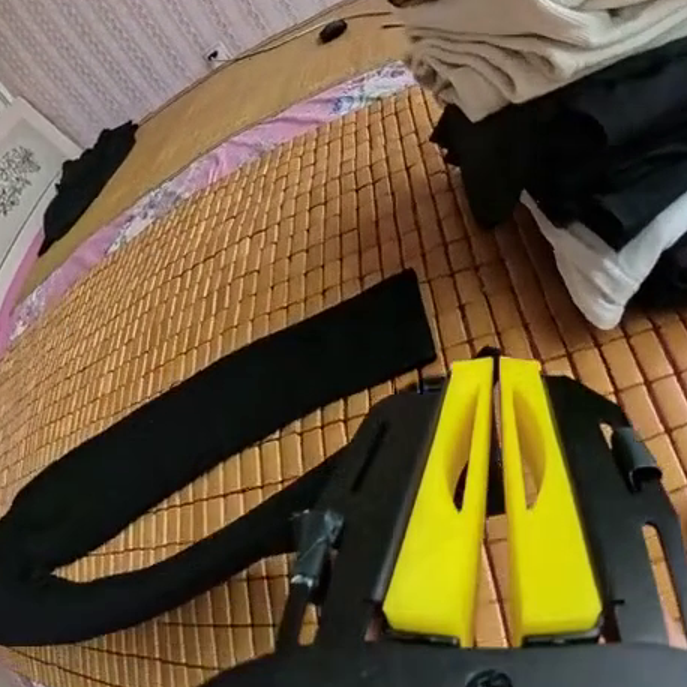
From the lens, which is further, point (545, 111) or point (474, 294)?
point (474, 294)

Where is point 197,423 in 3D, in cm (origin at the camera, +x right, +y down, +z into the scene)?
(-16.7, 8.5, 47.2)

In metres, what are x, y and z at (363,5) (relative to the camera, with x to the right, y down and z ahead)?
(-0.026, -1.089, 1.155)

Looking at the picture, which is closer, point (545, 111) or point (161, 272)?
point (545, 111)

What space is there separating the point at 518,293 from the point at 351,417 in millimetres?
181

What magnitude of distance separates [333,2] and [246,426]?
1639mm

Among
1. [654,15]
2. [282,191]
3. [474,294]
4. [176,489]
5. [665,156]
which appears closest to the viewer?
[654,15]

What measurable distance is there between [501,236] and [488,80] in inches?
6.99

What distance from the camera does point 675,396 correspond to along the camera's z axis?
22.7 cm

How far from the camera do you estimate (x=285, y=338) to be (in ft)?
1.519

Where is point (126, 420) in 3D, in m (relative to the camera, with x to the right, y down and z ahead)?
(-0.302, 0.098, 0.560)

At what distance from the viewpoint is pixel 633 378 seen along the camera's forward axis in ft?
0.822

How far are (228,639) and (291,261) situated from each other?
1.364 feet

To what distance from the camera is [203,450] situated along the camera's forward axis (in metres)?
0.449

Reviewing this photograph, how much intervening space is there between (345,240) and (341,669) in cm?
48.4

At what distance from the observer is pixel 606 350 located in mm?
271

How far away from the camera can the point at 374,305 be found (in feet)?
1.378

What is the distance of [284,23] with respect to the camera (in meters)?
1.431

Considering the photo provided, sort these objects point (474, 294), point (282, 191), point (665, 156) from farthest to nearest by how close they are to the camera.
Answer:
point (282, 191)
point (474, 294)
point (665, 156)

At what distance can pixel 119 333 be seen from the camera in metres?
0.721

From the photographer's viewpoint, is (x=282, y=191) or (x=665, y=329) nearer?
(x=665, y=329)

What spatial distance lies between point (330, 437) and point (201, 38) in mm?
1812

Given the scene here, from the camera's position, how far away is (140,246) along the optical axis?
863 mm
